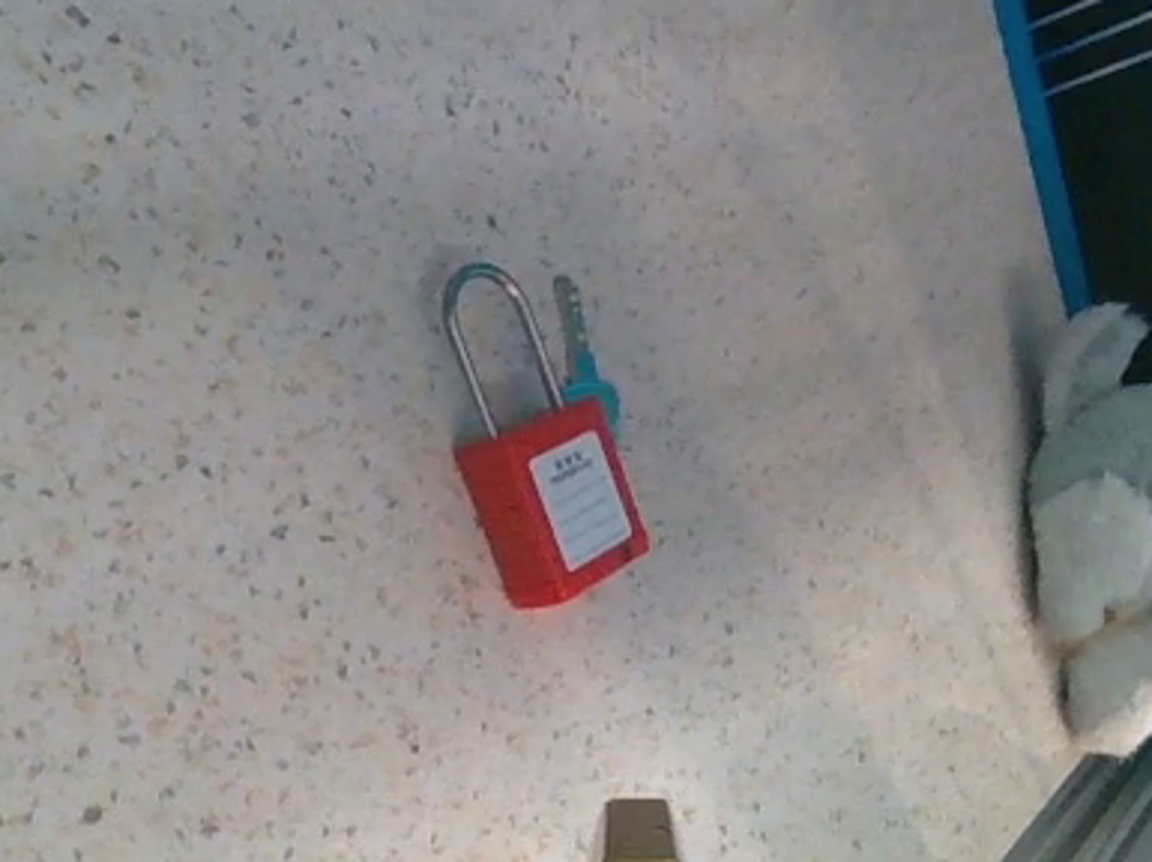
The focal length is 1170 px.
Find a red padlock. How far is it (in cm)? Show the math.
Pixel: (549, 486)
Opposite edges: (465, 266), (587, 588)
Apparent size = sqrt((587 - 465)^2 + (588 - 266)^2) = 344 px
Actual size: about 9.2 cm
Distance = focal length * actual size / apparent size = 1170 * 9.2 / 344 = 31.3 cm
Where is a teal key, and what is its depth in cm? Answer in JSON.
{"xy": [581, 384], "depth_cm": 33.0}
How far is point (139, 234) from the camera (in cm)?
24.3
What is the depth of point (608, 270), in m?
0.35
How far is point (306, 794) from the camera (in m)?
0.26
